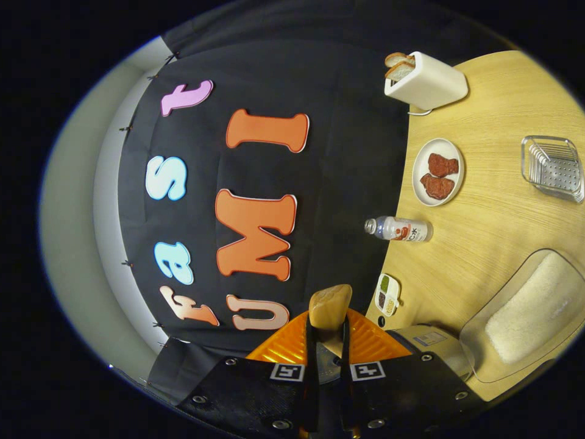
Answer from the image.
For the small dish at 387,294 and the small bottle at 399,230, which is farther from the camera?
the small dish
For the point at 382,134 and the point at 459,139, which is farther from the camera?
the point at 382,134
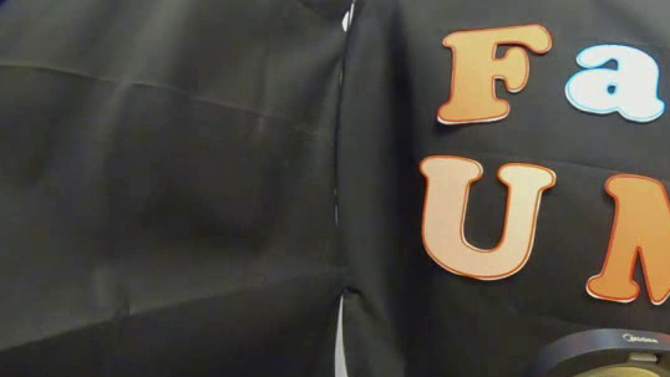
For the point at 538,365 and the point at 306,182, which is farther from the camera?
the point at 306,182
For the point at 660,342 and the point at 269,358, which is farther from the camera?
the point at 269,358
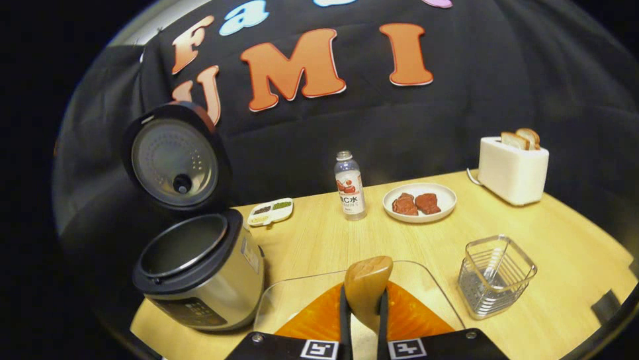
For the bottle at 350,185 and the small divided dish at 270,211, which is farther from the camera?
the small divided dish
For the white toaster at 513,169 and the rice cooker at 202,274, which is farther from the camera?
the white toaster
